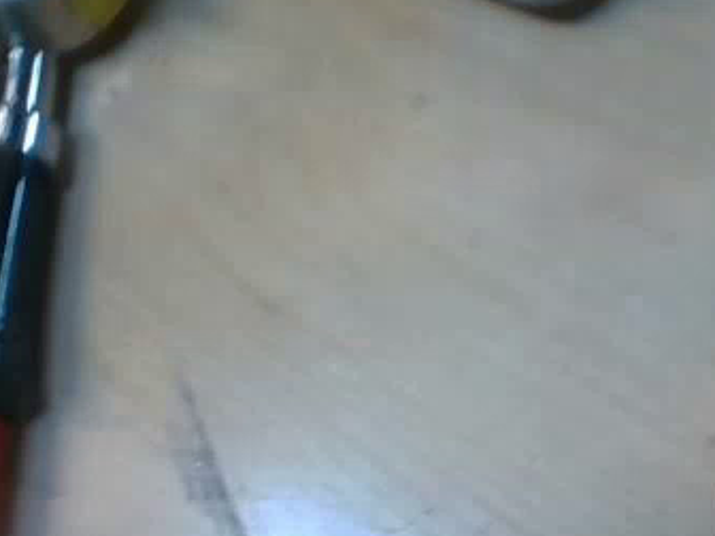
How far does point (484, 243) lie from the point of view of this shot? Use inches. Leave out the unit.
13.4
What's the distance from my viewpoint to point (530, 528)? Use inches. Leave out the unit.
12.6
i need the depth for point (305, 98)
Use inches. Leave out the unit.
14.1
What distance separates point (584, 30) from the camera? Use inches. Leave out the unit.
13.9
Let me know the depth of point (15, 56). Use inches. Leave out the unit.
13.8
